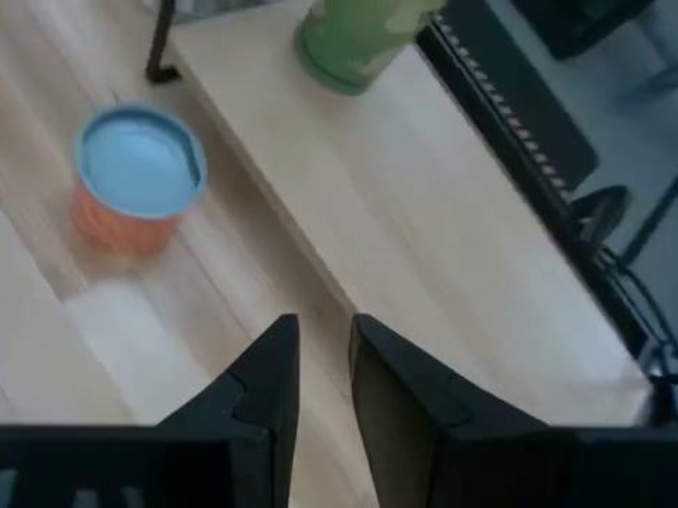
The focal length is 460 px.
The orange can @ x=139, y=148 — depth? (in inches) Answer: approx. 9.1 in
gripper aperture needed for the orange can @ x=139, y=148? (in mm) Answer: approx. 59 mm
